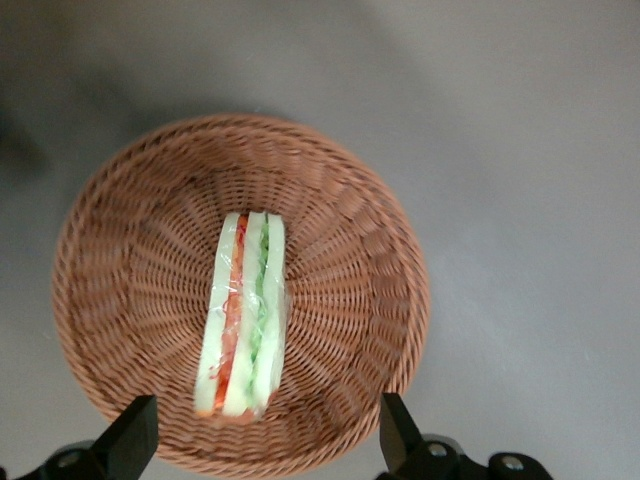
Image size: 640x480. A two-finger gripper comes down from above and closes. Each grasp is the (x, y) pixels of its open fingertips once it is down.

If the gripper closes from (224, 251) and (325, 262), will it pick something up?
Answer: No

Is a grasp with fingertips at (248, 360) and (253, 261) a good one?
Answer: No

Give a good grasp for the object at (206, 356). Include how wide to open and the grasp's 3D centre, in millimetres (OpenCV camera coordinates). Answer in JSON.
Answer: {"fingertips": [[199, 306], [301, 317]], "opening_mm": 76, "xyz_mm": [-53, 50, 286]}

